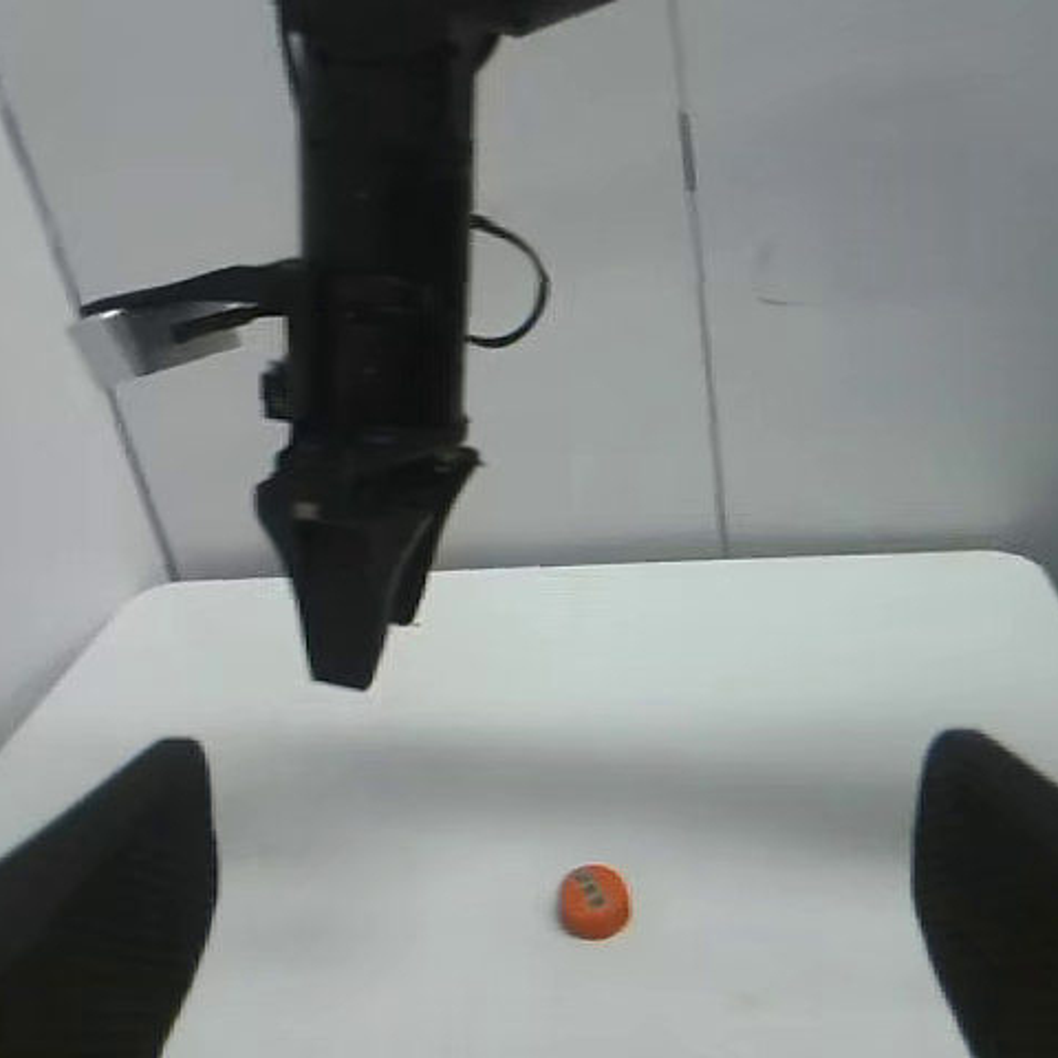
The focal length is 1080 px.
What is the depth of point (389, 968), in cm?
45.9
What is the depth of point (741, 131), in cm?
62.3
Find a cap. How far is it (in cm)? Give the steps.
Location: (589, 900)
Endpoints: (594, 865), (594, 940)
Apparent size = 940 - 865 = 75 px
Physical size ~ 3.2 cm
Distance from the camera = focal length * physical size / apparent size = 1080 * 3.2 / 75 = 46.1 cm
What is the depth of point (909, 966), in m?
0.422
